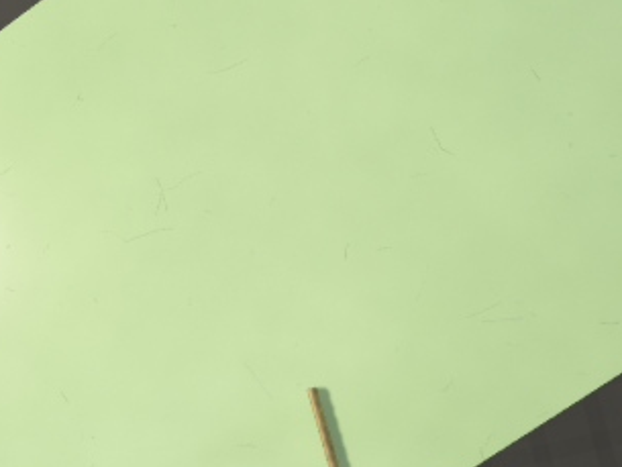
Estimate the camera's range to the spot at pixel (404, 300).
(a) 18.3 cm (b) 26.0 cm (c) 12.9 cm
(a) 18.3 cm
The spot at pixel (41, 64) to the spot at pixel (404, 300), how far?
(a) 14.5 cm (b) 46.4 cm (c) 26.0 cm
(a) 14.5 cm
Judging from the image, how far is the spot at pixel (325, 374) from the spot at pixel (531, 390)?
(a) 29.9 cm (b) 6.2 cm (c) 13.6 cm
(b) 6.2 cm
What's the straight distance from the spot at pixel (170, 156) over to the spot at pixel (262, 333)?
(a) 20.6 cm (b) 11.6 cm (c) 36.6 cm (d) 6.5 cm
(d) 6.5 cm
How far does the spot at pixel (531, 390) lie from the point of view of this shot?
(a) 17.2 cm (b) 56.5 cm (c) 31.2 cm
(a) 17.2 cm
Measured from the camera, is the spot at pixel (545, 47) farther than the spot at pixel (41, 64)?
(a) Yes (b) No
(b) No
Find the distance between the spot at pixel (170, 156) and the camera.
(a) 20.5 cm (b) 10.5 cm
(a) 20.5 cm
